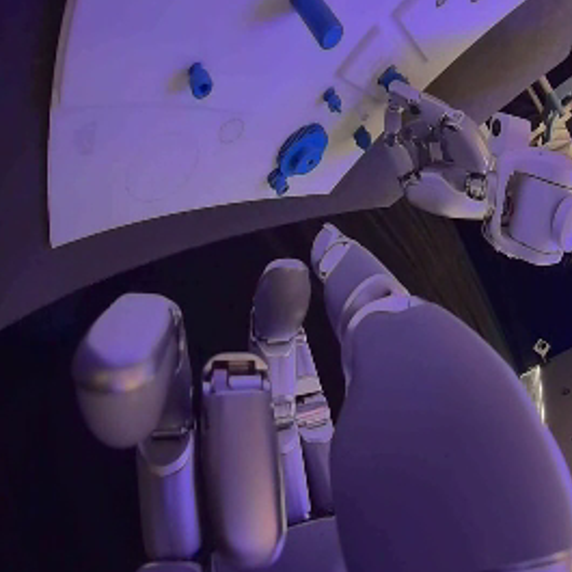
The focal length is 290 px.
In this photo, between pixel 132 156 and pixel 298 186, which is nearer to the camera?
pixel 132 156

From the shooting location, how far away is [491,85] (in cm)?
42.5

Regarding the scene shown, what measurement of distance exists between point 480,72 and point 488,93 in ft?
0.459

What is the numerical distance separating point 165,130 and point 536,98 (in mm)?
1896

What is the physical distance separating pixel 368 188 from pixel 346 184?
10.6cm

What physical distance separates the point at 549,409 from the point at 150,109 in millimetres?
3158

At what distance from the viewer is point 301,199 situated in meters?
0.463

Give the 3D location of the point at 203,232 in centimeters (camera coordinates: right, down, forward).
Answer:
(-10.2, -5.4, 36.2)

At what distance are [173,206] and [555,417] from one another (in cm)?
302.5

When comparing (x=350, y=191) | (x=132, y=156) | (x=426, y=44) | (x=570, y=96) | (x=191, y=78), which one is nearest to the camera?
(x=191, y=78)

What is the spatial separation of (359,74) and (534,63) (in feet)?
1.599

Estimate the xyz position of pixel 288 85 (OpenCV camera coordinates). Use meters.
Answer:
(-0.004, -0.139, 0.238)

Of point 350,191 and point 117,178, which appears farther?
point 350,191

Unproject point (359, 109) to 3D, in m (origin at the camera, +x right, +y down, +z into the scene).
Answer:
(0.079, -0.172, 0.324)

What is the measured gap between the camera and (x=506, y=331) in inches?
101.58

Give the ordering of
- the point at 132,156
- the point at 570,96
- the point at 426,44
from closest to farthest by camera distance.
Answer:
the point at 132,156 < the point at 426,44 < the point at 570,96

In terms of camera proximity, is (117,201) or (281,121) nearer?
(117,201)

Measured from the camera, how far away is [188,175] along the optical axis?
0.263 meters

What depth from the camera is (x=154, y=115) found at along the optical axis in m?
0.188

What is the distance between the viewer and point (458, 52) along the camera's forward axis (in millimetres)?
294

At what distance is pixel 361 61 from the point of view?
0.248 meters

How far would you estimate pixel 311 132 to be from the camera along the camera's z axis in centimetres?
30.4

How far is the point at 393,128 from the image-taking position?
0.309 m
